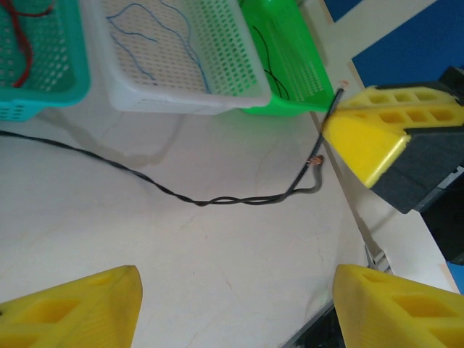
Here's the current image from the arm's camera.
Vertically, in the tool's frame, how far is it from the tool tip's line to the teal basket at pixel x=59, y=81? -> Up 3.2 cm
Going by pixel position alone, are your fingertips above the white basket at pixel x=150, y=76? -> No
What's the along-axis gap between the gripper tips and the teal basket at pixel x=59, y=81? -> Approx. 22.6 cm
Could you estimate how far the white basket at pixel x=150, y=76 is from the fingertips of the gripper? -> Approx. 42.2 cm
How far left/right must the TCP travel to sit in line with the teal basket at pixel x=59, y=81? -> Left 17.8 cm
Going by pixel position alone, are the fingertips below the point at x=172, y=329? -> No
